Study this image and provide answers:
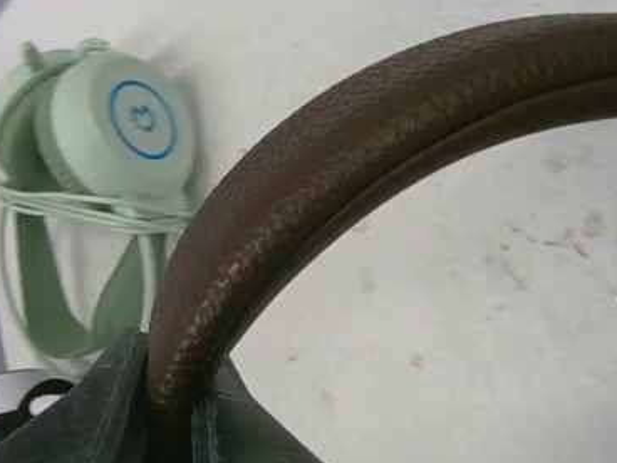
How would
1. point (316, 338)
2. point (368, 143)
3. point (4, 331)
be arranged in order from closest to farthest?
point (368, 143)
point (316, 338)
point (4, 331)

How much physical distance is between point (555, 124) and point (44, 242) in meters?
0.476

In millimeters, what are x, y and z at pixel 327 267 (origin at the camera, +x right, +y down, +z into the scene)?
(9, 20, 400)

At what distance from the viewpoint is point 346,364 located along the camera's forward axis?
1.265ft

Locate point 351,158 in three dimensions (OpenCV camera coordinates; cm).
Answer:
(0.5, -0.9, 9.6)

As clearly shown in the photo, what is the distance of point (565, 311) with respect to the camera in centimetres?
32.3

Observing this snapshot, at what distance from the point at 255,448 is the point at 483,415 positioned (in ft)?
0.899

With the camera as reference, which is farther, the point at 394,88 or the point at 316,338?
the point at 316,338

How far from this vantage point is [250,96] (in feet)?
1.476

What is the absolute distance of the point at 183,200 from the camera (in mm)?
452

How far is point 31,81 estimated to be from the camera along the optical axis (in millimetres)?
444

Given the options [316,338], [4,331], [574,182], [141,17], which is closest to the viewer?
[574,182]

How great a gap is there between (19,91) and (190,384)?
40.0 centimetres

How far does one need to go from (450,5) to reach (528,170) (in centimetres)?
9.4

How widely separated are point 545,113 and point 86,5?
544 millimetres

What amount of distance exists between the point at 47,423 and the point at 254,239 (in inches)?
1.42

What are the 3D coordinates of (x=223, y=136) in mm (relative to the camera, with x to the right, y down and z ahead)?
(-54, -60, 459)

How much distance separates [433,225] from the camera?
365mm

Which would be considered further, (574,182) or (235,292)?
(574,182)

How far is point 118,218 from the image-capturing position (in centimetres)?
41.6

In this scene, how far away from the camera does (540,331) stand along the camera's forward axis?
328mm

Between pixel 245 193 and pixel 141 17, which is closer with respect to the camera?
pixel 245 193

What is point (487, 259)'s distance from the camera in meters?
0.347
